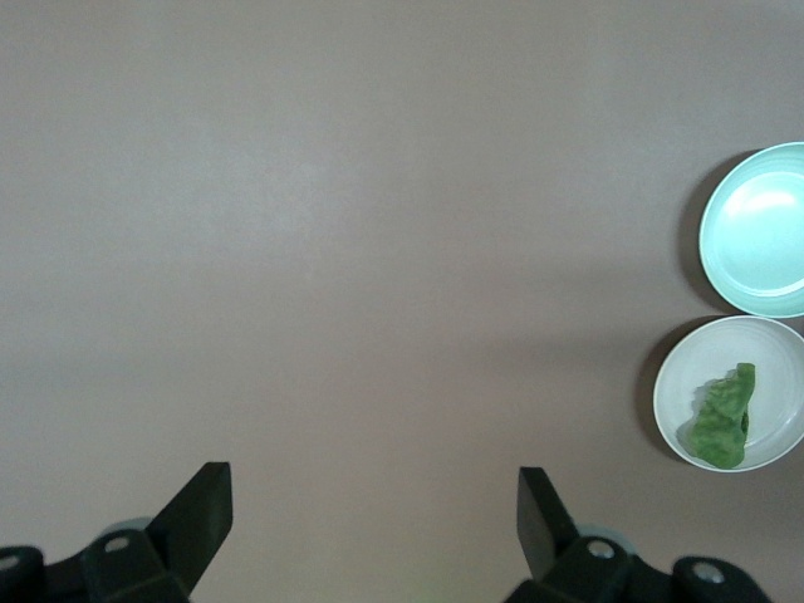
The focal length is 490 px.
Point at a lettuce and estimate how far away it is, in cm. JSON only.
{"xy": [722, 415], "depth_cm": 57.5}
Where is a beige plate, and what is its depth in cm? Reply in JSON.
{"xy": [704, 352], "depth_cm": 59.7}
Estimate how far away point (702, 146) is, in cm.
56.1
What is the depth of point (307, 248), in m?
0.594
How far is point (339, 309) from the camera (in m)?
0.605
